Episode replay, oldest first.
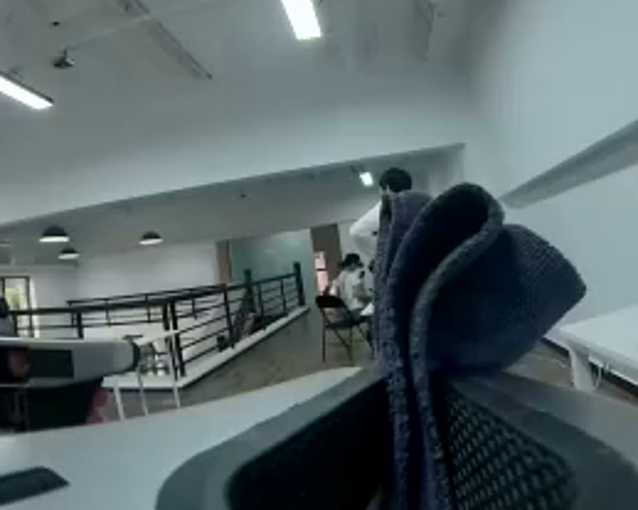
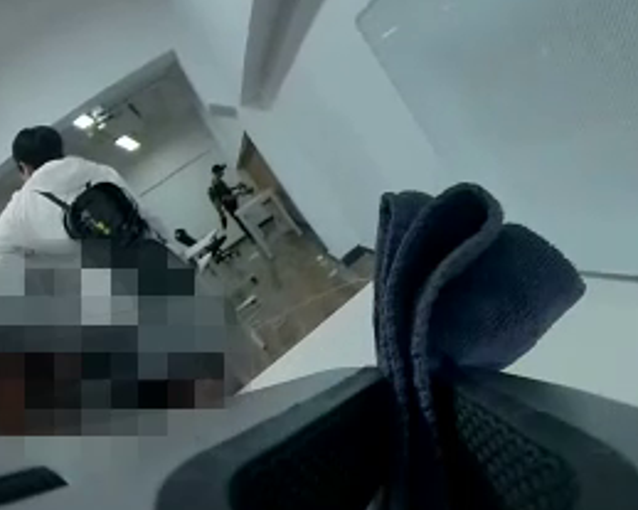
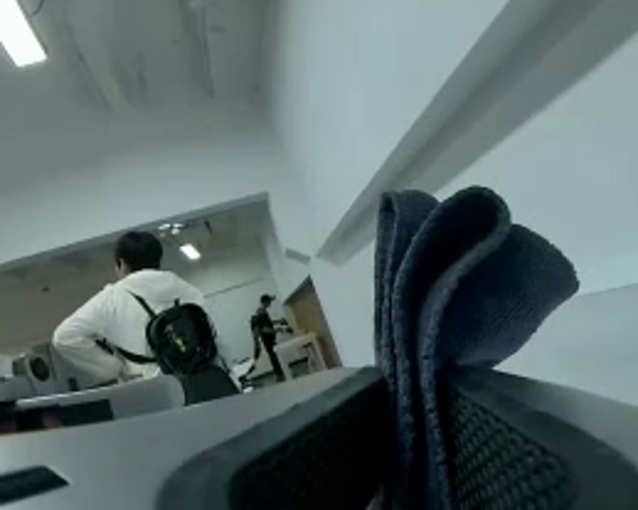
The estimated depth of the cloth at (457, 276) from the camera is 0.09 meters.
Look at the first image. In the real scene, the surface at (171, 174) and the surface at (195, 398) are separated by 2.30 meters, point to point.
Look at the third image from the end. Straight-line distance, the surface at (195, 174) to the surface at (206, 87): 1.00 meters.
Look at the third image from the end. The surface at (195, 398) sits 3.78 meters from the camera.
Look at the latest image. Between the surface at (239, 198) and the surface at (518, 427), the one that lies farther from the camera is the surface at (239, 198).
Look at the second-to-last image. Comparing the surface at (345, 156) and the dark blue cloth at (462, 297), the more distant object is the surface at (345, 156).
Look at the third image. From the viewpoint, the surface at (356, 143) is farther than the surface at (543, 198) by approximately 0.65 meters.
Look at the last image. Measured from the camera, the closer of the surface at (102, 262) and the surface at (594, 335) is the surface at (594, 335).
